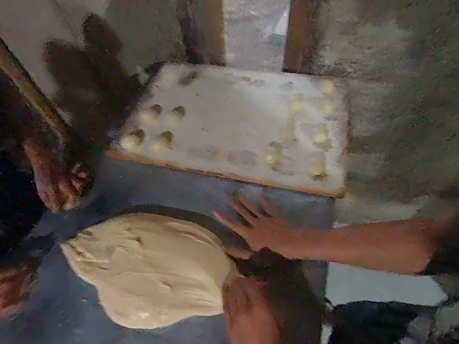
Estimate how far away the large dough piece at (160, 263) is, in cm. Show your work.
Endpoints: (73, 270), (238, 271)
Physical size ~ 31.7 cm
Size in pixels = sqrt((238 - 73)**2 + (271 - 270)**2) = 165 px
Focal length ~ 260 px
Distance = focal length * physical size / size in pixels = 260 * 31.7 / 165 = 50.0 cm
